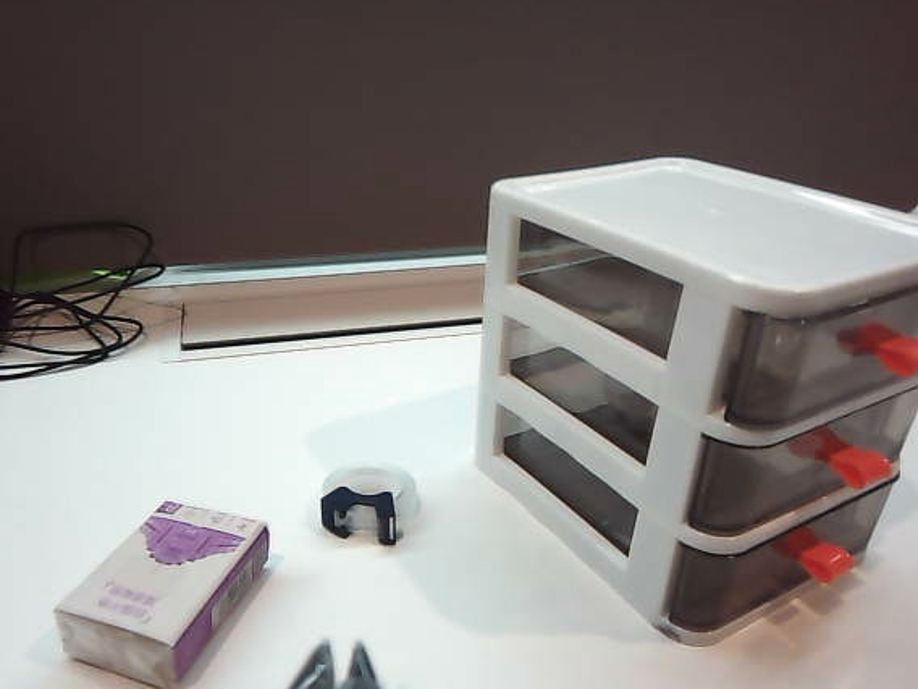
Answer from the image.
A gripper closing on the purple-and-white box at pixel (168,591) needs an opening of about 5.5cm.
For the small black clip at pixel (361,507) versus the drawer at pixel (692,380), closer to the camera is the drawer.
